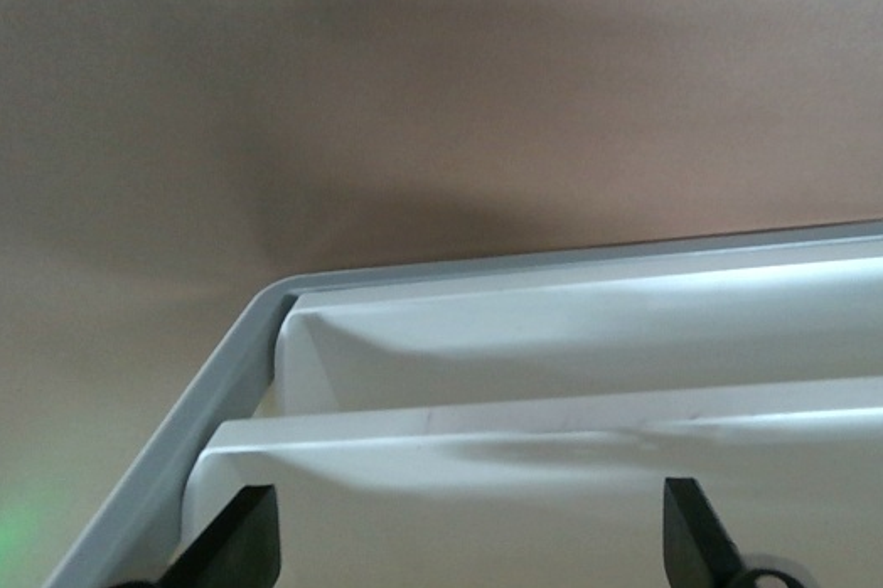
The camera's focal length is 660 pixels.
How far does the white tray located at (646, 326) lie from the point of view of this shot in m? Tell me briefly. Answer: Estimated at 0.235 m.
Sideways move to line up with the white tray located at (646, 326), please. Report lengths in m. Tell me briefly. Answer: 0.057 m right or so.
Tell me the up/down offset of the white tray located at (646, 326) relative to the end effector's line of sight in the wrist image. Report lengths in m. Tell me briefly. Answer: That's 0.028 m up, gripper frame.
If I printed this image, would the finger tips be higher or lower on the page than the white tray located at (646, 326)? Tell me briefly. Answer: In the image, the finger tips appear lower than the white tray located at (646, 326).
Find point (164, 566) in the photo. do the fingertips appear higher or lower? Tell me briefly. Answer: In the photo, the fingertips appear higher than point (164, 566).
